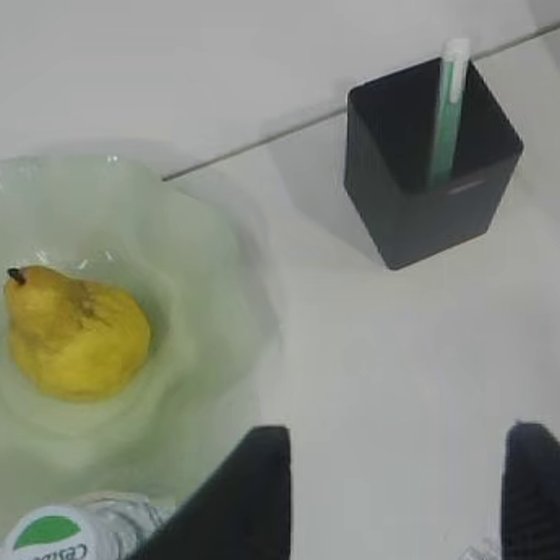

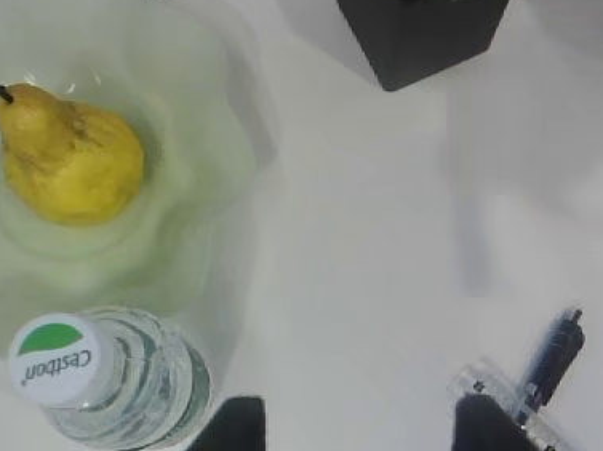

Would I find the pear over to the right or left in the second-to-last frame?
Left.
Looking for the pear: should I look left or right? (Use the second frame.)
Left.
